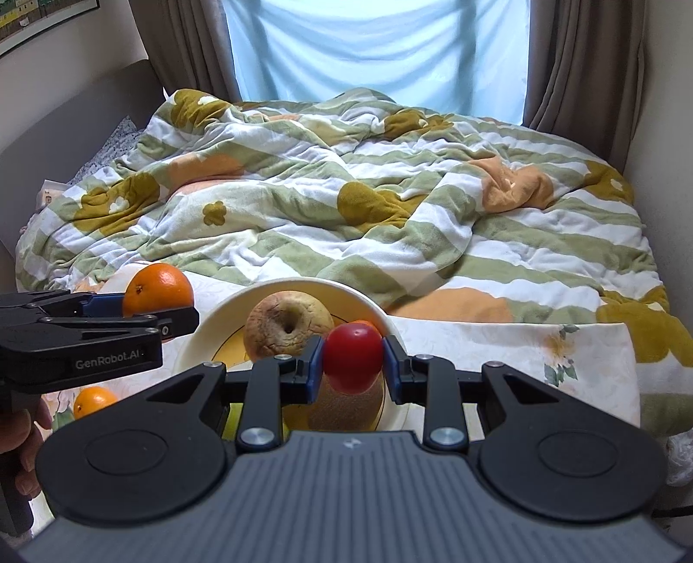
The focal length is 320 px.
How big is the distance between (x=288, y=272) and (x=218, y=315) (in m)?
0.291

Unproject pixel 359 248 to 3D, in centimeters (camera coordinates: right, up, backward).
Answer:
(1.5, 2.9, -54.2)

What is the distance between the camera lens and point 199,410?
0.208 ft

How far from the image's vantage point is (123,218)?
0.774 m

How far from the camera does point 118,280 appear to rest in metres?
0.358

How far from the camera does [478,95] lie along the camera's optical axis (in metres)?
1.107

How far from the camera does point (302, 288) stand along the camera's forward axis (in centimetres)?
28.8

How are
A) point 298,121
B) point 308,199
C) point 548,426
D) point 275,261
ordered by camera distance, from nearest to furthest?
point 548,426 < point 275,261 < point 308,199 < point 298,121

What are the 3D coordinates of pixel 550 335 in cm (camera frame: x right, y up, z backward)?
(18.7, -6.6, -25.6)

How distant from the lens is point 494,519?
0.034m

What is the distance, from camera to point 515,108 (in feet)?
3.599

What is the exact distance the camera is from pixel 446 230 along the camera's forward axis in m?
0.552

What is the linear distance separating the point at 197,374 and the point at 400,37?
134.7 centimetres

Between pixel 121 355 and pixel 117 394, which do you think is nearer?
pixel 121 355

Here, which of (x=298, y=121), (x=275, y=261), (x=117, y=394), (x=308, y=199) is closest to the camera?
(x=117, y=394)

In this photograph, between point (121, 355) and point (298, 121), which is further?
point (298, 121)

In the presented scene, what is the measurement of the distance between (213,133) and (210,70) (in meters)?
0.621

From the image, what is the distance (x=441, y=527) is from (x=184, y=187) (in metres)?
0.916

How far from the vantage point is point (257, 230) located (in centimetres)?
67.7

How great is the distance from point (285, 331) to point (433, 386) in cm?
15.9

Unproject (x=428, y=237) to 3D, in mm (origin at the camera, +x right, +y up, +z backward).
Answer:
(128, 46, -521)

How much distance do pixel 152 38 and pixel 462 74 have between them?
1.409 m

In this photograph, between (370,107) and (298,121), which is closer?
(298,121)
